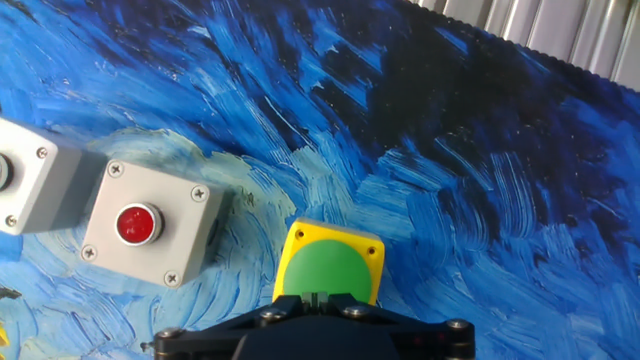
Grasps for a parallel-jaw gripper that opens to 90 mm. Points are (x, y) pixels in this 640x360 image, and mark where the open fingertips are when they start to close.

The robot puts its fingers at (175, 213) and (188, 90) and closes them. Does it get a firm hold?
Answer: No

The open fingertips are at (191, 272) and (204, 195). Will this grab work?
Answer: No

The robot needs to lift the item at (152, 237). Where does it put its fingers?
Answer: [[119, 276], [174, 163]]

